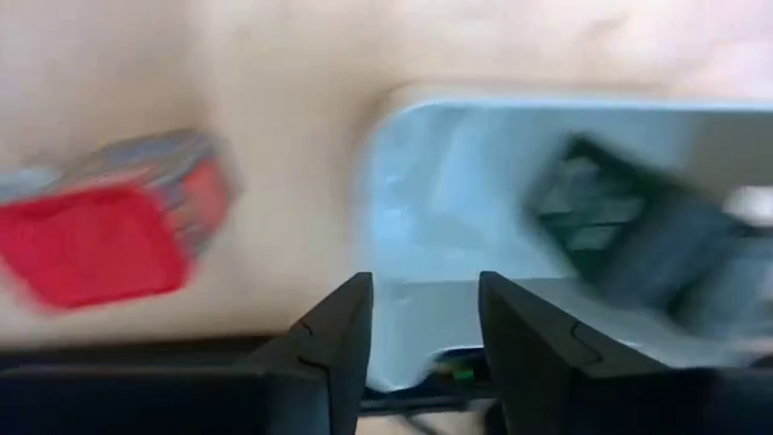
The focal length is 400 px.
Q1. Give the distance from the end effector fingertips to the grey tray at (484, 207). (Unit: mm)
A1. 142

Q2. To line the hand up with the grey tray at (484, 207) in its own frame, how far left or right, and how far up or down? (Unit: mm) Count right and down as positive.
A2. 48, 23

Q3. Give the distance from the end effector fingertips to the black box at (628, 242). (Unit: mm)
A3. 117

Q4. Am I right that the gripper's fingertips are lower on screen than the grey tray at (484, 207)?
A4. yes

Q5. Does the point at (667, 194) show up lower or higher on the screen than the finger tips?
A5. higher

